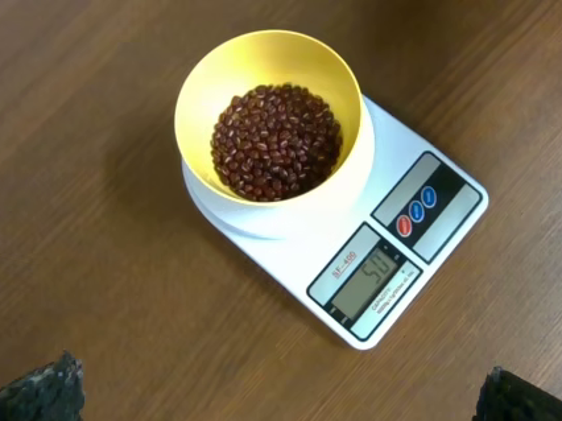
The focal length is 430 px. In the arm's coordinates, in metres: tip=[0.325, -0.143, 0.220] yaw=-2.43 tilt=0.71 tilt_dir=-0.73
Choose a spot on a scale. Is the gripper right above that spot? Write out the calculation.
Scale: at (355, 265)
Spot straight below the gripper: (318, 360)
Error right in the picture ≈ 0.028 m
Error up in the picture ≈ 0.066 m
Picture right, in the arm's axes = (cos(yaw), sin(yaw)) = (cos(-2.43), sin(-2.43)) = (-0.757, -0.653)
Picture up, in the arm's axes = (-sin(yaw), cos(yaw)) = (0.653, -0.757)
Move = error right × picture right + error up × picture up = 0.028 × (-0.757, -0.653) + 0.066 × (0.653, -0.757) = (0.022, -0.068) m
Goal = tip + move = (0.325, -0.143) + (0.022, -0.068) = (0.347, -0.211) m
Length of the move = √(0.022² + (-0.068)²) = 0.071 m
Lined up (within 0.02 m)? 0.071 ≥ 0.02, so no
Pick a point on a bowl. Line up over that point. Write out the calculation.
Bowl: at (273, 57)
Spot straight below the gripper: (318, 360)
Error right in the picture ≈ -0.027 m
Error up in the picture ≈ 0.204 m
Picture right, in the arm's axes = (cos(yaw), sin(yaw)) = (cos(-2.43), sin(-2.43)) = (-0.757, -0.653)
Picture up, in the arm's axes = (-sin(yaw), cos(yaw)) = (0.653, -0.757)
Move = error right × picture right + error up × picture up = -0.027 × (-0.757, -0.653) + 0.204 × (0.653, -0.757) = (0.154, -0.137) m
Goal = tip + move = (0.325, -0.143) + (0.154, -0.137) = (0.479, -0.280) m
Length of the move = √(0.154² + (-0.137)²) = 0.206 m
Already lined up (within 0.02 m)? 0.206 ≥ 0.02, so no
